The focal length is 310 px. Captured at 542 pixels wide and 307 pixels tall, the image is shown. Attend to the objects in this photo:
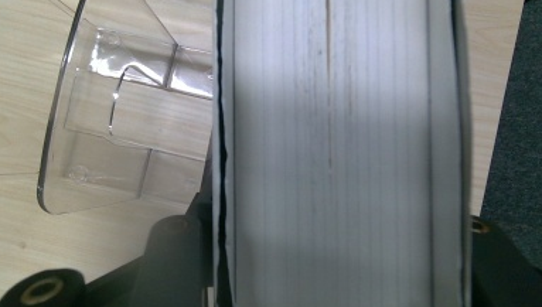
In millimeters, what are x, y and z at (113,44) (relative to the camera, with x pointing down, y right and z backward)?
(-97, -140, -276)

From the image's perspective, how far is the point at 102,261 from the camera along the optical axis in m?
0.277

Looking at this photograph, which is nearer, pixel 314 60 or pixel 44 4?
pixel 314 60

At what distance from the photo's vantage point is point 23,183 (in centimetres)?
28.1

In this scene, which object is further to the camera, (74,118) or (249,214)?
(74,118)

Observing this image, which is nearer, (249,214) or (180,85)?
(249,214)

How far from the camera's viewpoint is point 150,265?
6.6cm

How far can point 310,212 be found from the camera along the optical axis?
0.061m

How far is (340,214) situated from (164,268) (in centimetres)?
3.8

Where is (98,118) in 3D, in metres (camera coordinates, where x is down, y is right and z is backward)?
(-0.032, -0.156, -0.279)

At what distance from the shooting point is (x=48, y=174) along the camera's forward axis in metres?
0.158

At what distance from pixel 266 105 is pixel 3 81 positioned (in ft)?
1.095

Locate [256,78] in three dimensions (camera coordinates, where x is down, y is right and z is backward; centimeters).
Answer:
(-1.5, -0.3, -6.2)

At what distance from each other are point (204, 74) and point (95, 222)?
0.544ft

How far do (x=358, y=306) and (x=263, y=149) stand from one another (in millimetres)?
37

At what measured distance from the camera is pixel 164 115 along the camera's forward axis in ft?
0.912

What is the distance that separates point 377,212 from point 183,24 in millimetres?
273

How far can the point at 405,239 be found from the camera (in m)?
0.060

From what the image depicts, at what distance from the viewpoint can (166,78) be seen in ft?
0.913

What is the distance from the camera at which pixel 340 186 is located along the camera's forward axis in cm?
6.1
